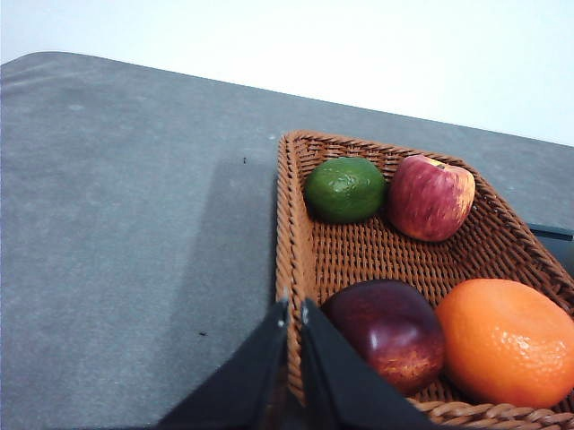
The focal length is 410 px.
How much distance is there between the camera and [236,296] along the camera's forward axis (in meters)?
0.29

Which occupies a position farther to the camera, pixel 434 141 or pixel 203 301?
pixel 434 141

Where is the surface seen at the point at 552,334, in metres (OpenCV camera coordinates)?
(0.130, 0.062, 0.210)

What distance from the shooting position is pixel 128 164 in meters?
0.41

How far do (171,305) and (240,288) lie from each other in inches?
1.93

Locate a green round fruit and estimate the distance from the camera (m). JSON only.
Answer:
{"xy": [345, 188], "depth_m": 0.336}

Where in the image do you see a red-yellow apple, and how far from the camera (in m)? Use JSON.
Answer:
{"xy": [430, 198], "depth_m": 0.332}

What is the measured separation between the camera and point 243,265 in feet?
1.03

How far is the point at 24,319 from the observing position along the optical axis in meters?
0.24

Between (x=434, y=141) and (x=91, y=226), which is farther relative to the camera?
(x=434, y=141)

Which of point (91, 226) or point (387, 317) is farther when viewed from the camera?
point (91, 226)

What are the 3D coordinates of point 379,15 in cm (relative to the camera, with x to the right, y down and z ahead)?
(12.6, -31.0, 63.9)

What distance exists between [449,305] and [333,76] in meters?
0.54

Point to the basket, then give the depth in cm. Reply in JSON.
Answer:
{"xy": [359, 255], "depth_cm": 33.5}

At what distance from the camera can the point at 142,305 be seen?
26.5 cm

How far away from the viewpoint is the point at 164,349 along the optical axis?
240 millimetres

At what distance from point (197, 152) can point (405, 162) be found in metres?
0.23

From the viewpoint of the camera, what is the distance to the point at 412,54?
2.206 feet

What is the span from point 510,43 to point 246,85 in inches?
17.28

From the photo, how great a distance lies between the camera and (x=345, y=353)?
0.305 ft

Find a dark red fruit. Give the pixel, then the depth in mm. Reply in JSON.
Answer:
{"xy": [386, 332], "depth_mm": 194}

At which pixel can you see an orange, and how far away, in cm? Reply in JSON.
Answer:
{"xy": [507, 340], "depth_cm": 20.8}
